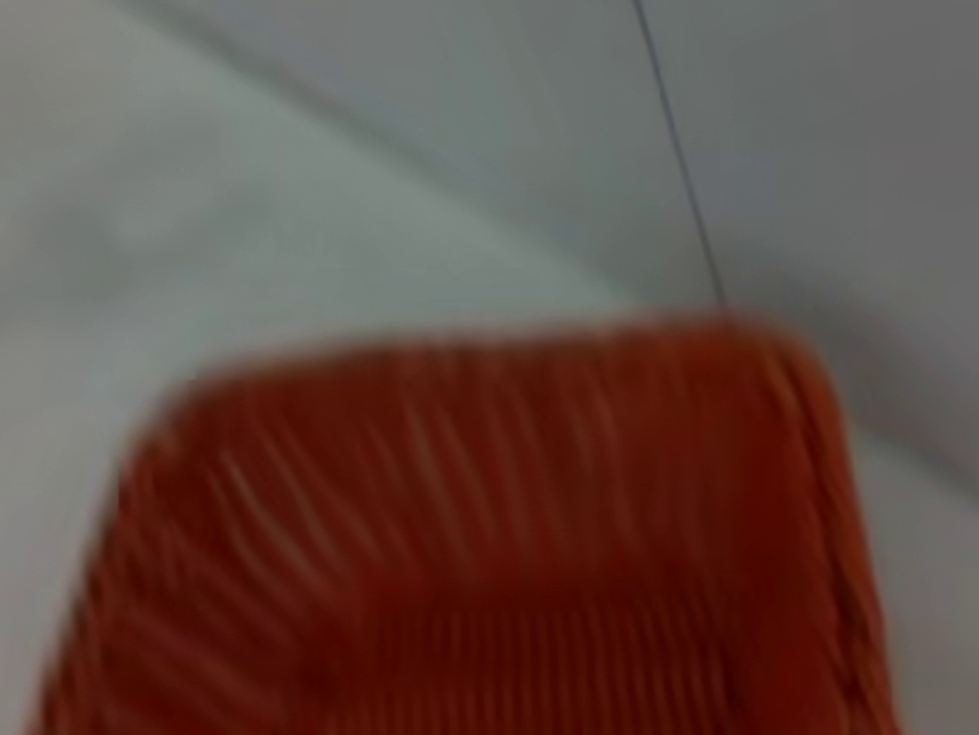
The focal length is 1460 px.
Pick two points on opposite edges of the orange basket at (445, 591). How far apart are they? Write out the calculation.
Actual size: about 20.8 cm
Edges: (85, 583), (871, 583)
Size in the image = 871 - 85 = 786 px
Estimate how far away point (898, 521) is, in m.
0.454
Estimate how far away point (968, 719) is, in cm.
40.6
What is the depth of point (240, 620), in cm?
44.3
